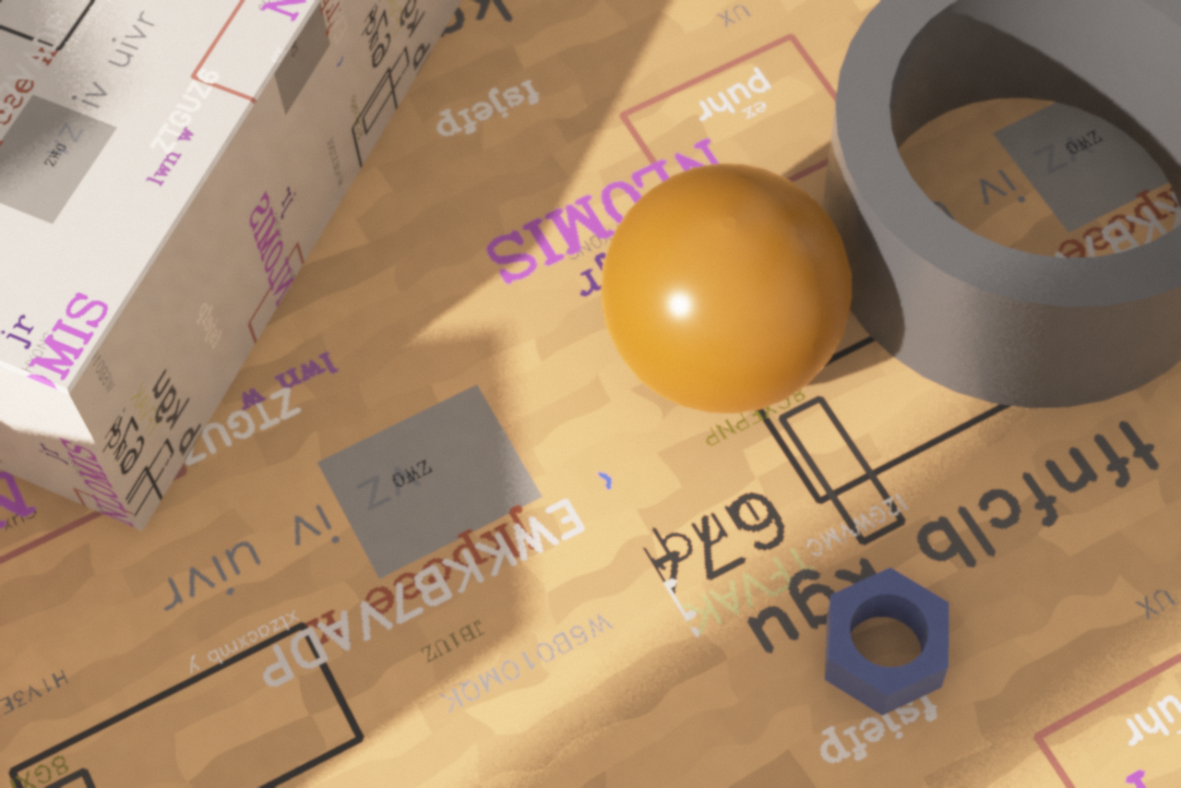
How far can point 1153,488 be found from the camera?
1.609ft

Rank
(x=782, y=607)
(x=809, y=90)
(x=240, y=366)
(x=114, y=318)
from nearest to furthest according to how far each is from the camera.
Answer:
(x=114, y=318)
(x=782, y=607)
(x=240, y=366)
(x=809, y=90)

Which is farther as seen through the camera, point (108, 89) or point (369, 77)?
point (369, 77)

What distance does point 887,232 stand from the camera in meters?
0.470

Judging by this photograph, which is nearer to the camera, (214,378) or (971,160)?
(214,378)

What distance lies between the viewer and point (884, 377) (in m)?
0.506

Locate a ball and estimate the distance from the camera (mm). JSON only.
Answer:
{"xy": [726, 288], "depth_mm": 457}

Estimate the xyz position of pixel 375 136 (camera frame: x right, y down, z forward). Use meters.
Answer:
(-0.054, -0.065, 0.538)

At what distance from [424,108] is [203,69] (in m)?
0.089

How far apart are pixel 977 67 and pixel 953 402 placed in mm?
87

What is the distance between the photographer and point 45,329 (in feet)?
1.438

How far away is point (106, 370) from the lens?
44.4cm

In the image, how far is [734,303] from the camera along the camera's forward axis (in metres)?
0.458

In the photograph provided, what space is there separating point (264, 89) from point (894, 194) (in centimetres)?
14.0

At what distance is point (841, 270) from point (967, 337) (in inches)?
1.31

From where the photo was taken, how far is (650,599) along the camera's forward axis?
1.581ft

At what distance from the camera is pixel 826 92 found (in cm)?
54.4

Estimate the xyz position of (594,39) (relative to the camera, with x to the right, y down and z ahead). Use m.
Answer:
(0.001, -0.092, 0.554)
